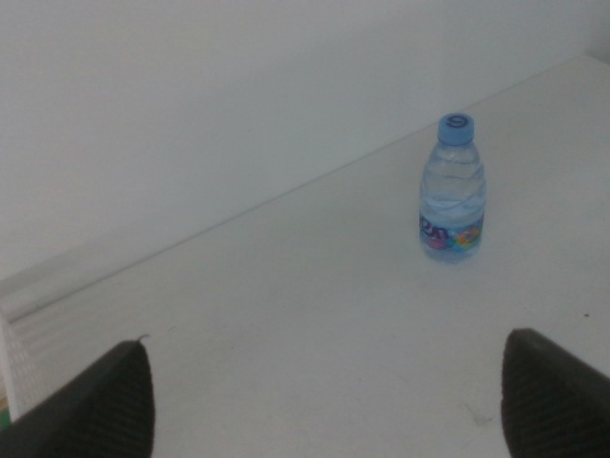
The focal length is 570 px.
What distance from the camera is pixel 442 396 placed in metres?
0.502

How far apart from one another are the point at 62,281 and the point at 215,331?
0.633ft

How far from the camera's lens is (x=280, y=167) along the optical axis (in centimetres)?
70.2

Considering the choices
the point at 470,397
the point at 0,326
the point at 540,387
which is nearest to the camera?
the point at 540,387

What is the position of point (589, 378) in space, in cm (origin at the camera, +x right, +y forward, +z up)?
(4.6, 9.3, -2.4)

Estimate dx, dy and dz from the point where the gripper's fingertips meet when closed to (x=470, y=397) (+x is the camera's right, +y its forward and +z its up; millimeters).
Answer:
(138, 378, -117)

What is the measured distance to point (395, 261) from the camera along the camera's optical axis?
0.622 meters

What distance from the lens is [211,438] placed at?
511 millimetres

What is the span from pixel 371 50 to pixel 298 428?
421 millimetres

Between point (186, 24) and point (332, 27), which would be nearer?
point (186, 24)

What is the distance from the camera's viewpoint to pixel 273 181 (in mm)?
710

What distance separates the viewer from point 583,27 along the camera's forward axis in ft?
2.697

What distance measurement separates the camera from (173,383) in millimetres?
558

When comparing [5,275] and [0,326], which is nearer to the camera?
[0,326]

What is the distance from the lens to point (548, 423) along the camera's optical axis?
98 millimetres

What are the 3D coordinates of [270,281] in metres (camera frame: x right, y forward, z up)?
(-0.038, 0.631, -0.058)

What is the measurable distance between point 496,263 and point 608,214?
0.141 meters

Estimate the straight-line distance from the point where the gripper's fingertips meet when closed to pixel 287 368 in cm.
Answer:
44.3

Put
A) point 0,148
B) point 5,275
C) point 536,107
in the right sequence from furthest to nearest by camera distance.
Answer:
point 536,107, point 5,275, point 0,148

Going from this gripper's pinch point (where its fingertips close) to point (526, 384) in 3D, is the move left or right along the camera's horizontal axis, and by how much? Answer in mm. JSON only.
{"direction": "right", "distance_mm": 35}

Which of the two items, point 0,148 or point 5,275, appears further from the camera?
point 5,275

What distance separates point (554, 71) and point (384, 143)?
283 mm

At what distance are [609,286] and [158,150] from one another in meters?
0.472

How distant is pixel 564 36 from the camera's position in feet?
2.673

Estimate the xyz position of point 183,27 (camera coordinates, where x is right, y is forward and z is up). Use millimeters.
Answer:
(-113, 543, 189)

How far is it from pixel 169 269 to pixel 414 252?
0.921 feet

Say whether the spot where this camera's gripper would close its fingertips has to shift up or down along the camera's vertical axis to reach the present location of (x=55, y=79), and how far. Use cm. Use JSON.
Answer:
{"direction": "up", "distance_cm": 16.1}
